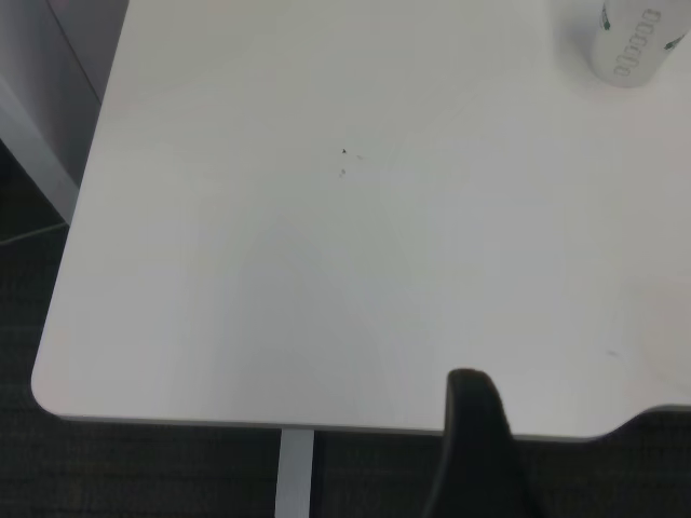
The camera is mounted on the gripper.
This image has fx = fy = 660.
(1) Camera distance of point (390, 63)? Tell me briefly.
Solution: From where the picture was taken, point (390, 63) is about 62.4 cm away.
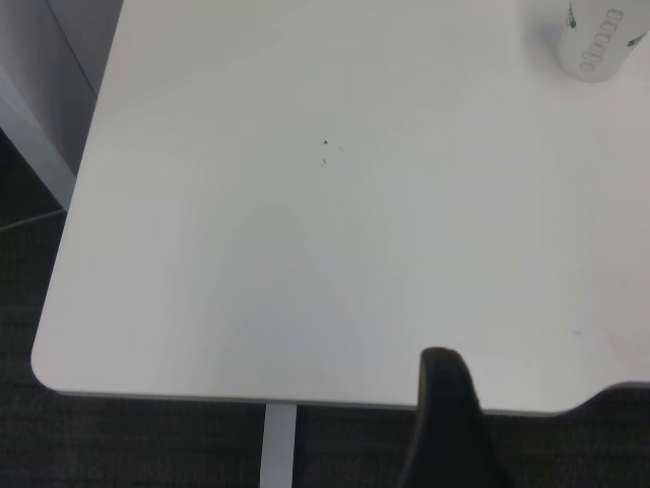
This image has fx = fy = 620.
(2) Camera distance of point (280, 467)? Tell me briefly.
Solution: From where the picture was taken, point (280, 467) is about 126.1 cm away.
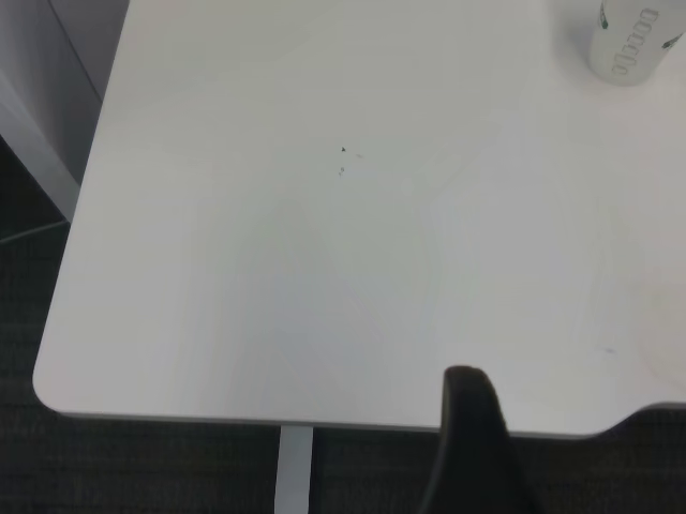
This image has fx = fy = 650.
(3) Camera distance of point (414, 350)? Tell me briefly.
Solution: From where the picture was taken, point (414, 350) is about 49.9 cm away.
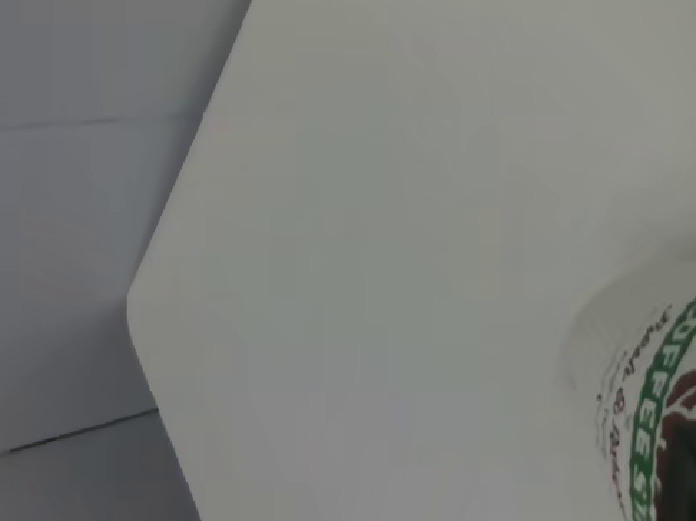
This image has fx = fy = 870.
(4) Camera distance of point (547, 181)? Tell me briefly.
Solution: From where the picture was taken, point (547, 181) is about 29.5 cm away.
